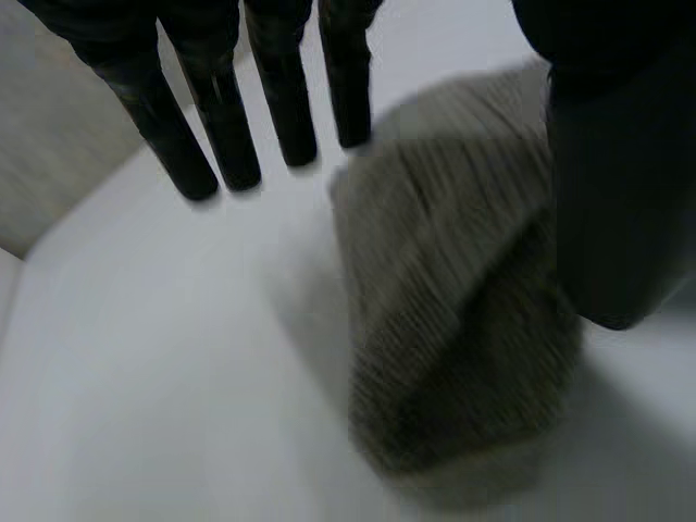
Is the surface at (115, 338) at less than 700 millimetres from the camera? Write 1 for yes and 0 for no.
1

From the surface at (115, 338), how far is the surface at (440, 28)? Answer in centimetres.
34.6

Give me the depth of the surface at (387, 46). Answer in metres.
0.364

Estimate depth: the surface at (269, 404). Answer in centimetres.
20.6

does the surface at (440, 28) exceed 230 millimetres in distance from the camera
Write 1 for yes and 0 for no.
1

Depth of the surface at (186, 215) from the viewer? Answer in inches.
14.8

